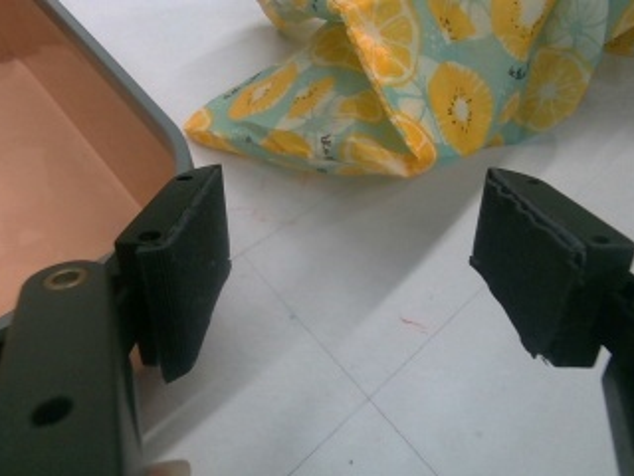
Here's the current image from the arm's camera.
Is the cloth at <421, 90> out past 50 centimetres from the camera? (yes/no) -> No
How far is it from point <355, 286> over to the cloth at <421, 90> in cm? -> About 10.0 centimetres
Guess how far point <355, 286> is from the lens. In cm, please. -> About 21.3 centimetres
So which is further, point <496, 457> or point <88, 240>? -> Point <88, 240>
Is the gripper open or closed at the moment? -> Open
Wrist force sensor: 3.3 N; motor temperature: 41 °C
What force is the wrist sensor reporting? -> 3.3 N
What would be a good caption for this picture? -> A robot gripper hovers over a white surface near a crumpled fruit-print cloth.
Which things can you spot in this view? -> Two black gripper jaws, a teal and yellow fruit-patterned cloth, part of an orange-brown tray with a grey rim, and a white surface with thin lines.
